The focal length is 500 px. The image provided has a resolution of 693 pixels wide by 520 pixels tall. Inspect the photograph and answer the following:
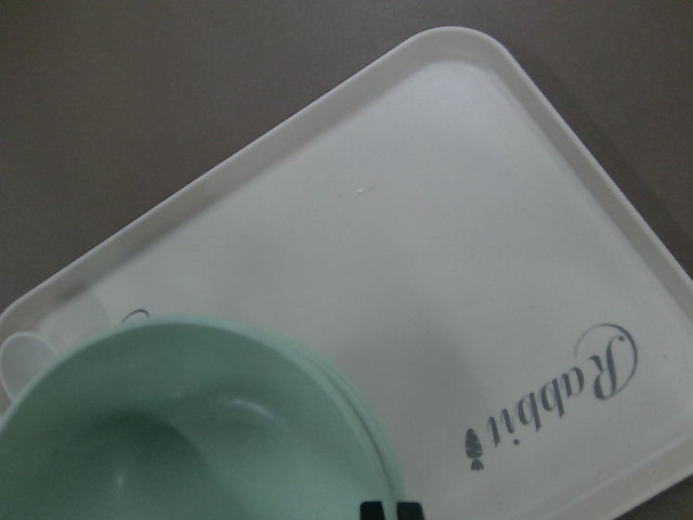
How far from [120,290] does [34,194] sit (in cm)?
8.1

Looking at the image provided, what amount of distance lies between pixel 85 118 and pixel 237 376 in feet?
0.61

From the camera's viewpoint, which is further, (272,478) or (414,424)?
(414,424)

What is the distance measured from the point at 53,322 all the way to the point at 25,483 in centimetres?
10.6

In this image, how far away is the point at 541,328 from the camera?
0.22 m

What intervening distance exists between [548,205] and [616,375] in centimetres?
7.9

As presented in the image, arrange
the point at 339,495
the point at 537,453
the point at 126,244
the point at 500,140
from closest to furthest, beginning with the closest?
the point at 339,495 < the point at 537,453 < the point at 500,140 < the point at 126,244

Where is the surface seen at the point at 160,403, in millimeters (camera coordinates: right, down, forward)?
(-76, 59, 203)

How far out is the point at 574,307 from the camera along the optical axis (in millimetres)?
219

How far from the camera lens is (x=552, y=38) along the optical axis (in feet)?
0.79

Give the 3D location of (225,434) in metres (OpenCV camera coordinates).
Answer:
(-0.051, 0.073, 0.208)

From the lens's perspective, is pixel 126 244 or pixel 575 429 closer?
pixel 575 429

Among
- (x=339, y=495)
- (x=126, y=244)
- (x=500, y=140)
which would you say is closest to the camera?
(x=339, y=495)

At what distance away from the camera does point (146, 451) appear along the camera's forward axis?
0.678ft

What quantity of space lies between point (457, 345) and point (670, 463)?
9.5 cm

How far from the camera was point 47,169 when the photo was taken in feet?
0.93

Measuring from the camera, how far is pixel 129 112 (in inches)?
10.98

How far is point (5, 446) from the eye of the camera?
17.4 cm

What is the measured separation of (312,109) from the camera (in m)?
0.25

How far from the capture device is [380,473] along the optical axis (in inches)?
6.80

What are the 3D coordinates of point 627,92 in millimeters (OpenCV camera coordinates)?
(129, -77, 231)

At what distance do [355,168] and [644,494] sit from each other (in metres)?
0.19

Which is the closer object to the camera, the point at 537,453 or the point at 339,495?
the point at 339,495
